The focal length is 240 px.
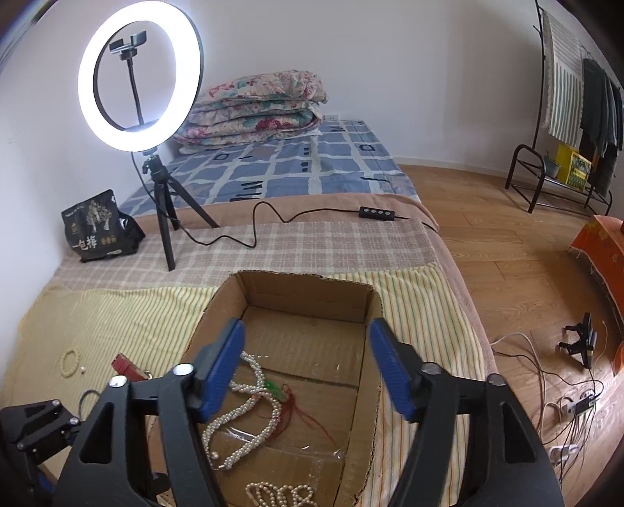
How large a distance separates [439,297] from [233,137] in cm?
105.2

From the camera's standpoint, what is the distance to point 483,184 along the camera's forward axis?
125.1 centimetres

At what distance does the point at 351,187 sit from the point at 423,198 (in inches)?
29.92

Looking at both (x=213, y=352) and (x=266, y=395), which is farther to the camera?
(x=266, y=395)

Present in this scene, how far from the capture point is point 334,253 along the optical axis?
376 mm

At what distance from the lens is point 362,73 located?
108.6cm

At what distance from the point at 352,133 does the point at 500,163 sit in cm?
131.9

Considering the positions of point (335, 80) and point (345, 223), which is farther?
point (335, 80)

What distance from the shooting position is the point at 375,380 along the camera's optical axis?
0.176 metres

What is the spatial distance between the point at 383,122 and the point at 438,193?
0.574 m

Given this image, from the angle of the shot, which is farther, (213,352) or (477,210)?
(477,210)

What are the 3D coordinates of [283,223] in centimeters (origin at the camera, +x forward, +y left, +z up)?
(44.7, 4.4, 6.8)

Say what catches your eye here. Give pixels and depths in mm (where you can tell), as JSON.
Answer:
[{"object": "tripod", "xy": [156, 187], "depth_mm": 345}, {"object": "long pearl necklace", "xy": [250, 413]}, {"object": "wooden floor", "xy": [527, 281]}, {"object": "open cardboard box", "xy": [312, 289], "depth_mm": 260}, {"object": "black bag", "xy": [98, 226]}, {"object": "bead bracelet", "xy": [70, 361]}]

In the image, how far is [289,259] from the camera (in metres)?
0.376

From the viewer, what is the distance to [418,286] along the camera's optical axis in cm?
30.3

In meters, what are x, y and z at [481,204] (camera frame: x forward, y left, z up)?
(1.065, -0.979, 0.308)

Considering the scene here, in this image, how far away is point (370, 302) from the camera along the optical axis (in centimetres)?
24.7

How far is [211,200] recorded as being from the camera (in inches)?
23.26
